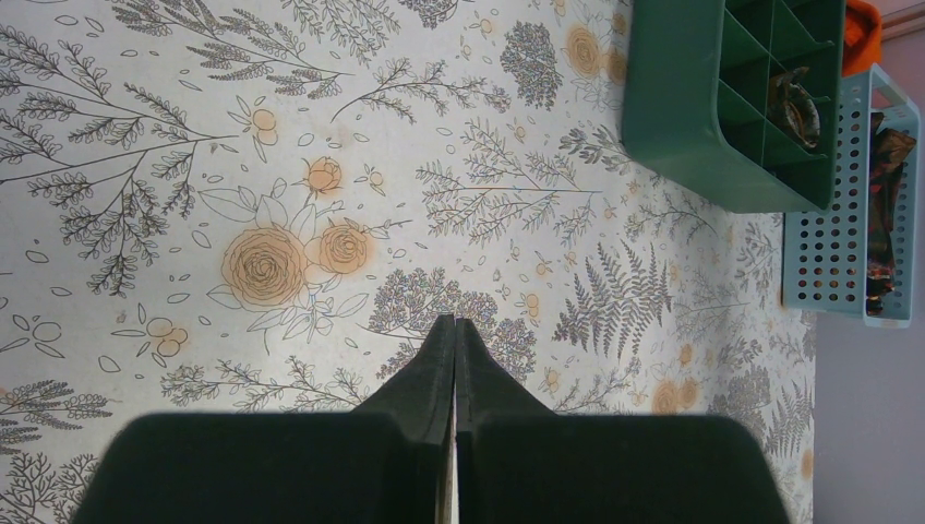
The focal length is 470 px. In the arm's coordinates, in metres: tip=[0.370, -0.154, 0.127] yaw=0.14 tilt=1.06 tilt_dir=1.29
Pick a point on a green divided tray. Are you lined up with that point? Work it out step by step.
Green divided tray: at (711, 46)
Where the gripper would land if lowered vertically: (325, 311)
Gap right in the picture ≈ 0.239 m
Gap up in the picture ≈ 0.182 m
Picture right, in the arm's axes = (cos(yaw), sin(yaw)) = (cos(0.14), sin(0.14)) = (0.990, 0.140)
Picture up, in the arm's axes = (-sin(yaw), cos(yaw)) = (-0.140, 0.990)
Move = gap right × picture right + gap up × picture up = 0.239 × (0.990, 0.140) + 0.182 × (-0.140, 0.990) = (0.211, 0.214) m
Goal = tip + move = (0.370, -0.154) + (0.211, 0.214) = (0.581, 0.060) m
Distance to move = √(0.211² + 0.214²) = 0.301 m
Lined up (within 0.02 m)? 0.301 ≥ 0.02, so no
